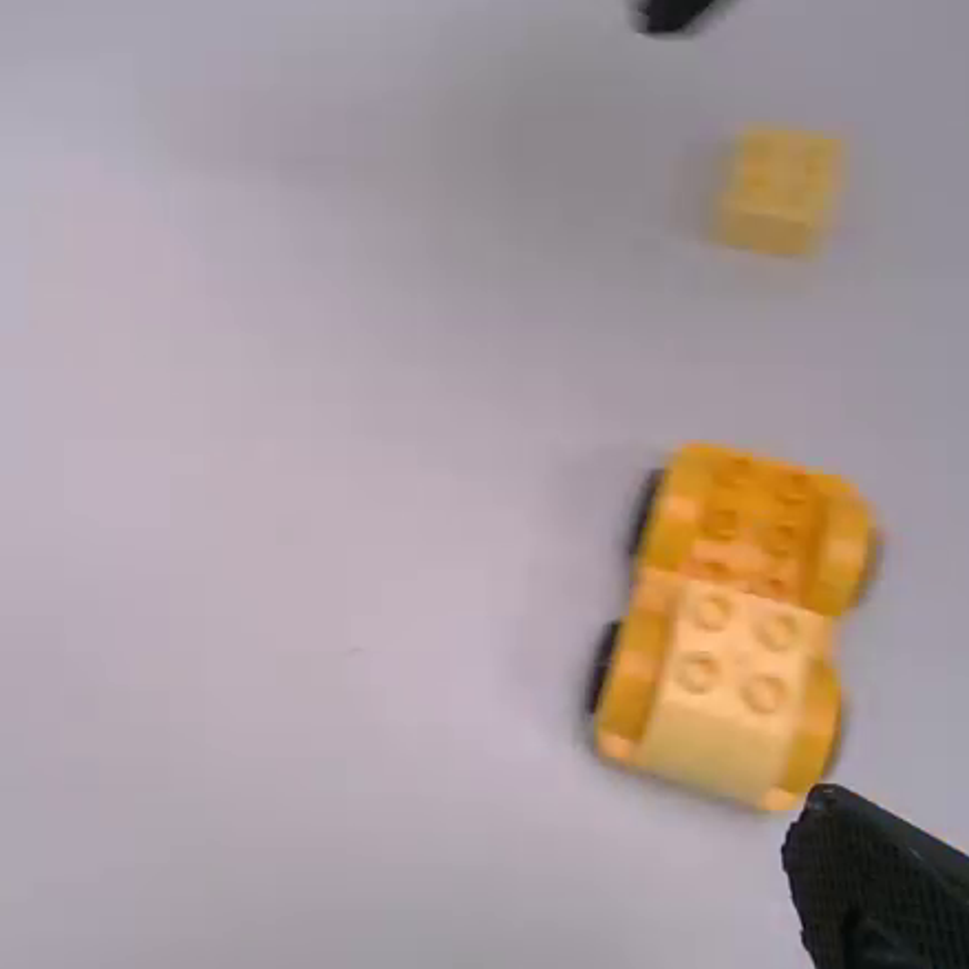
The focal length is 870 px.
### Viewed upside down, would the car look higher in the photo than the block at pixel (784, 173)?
yes

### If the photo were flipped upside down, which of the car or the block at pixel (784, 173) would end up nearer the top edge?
the car

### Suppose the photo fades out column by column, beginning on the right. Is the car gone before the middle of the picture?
yes

